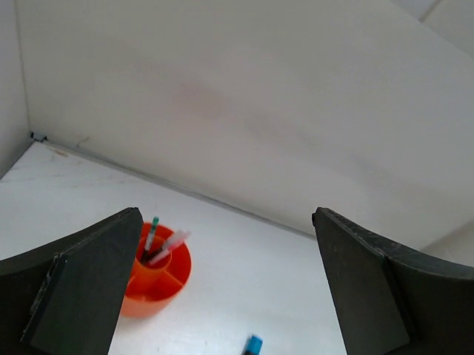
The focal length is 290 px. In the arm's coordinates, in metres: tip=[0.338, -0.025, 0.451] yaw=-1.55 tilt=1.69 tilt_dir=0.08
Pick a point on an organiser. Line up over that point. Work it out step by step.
Organiser: at (157, 279)
Where the gripper would land: below the image
Gap right in the image ≈ 0.036 m
Gap up in the image ≈ 0.142 m
Image right, in the arm's axes = (cos(yaw), sin(yaw)) = (cos(-1.55), sin(-1.55)) = (0.021, -1.000)
Image up, in the arm's axes = (-sin(yaw), cos(yaw)) = (1.000, 0.021)
Move = gap right × image right + gap up × image up = 0.036 × (0.021, -1.000) + 0.142 × (1.000, 0.021) = (0.143, -0.033) m
New position = tip + move = (0.338, -0.025) + (0.143, -0.033) = (0.481, -0.058) m
Distance to move = √(0.143² + (-0.033)²) = 0.147 m
Lined up already (within 0.02 m)? 0.147 ≥ 0.02, so no
